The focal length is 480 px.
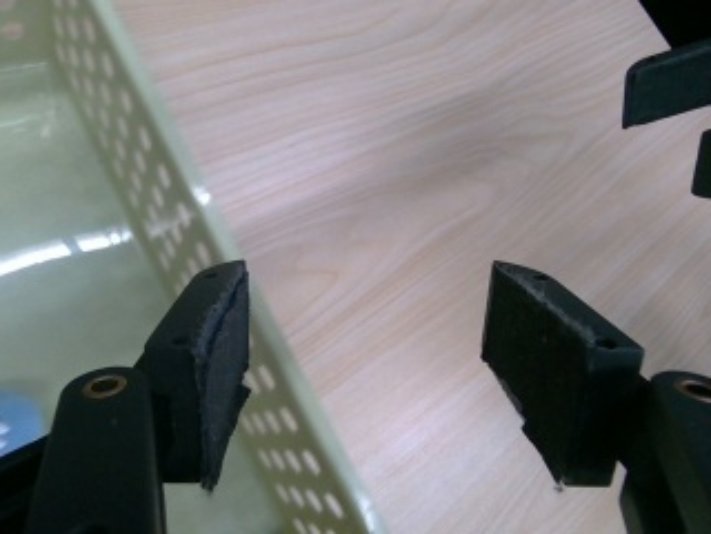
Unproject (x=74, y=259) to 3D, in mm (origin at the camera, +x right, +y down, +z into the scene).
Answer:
(-122, -3, 202)

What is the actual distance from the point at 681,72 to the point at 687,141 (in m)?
0.322

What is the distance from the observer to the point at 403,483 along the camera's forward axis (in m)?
0.238

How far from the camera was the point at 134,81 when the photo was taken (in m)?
0.152

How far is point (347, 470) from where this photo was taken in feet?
0.469

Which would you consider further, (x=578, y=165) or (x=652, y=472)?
(x=578, y=165)

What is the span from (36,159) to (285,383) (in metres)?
0.160

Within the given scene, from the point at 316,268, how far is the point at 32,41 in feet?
0.547

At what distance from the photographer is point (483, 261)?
11.89 inches

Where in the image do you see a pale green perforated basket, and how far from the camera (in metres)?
[156, 188], 0.170 metres

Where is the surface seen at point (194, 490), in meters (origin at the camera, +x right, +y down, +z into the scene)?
(-0.067, 0.093, 0.197)

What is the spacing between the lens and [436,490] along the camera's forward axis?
244mm

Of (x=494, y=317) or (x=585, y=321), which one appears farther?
(x=494, y=317)

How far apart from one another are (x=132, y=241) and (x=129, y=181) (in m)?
0.033

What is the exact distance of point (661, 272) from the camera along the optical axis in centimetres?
37.4

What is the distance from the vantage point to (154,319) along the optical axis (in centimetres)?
20.9

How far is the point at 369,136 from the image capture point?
0.963ft

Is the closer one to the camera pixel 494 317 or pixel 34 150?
pixel 494 317
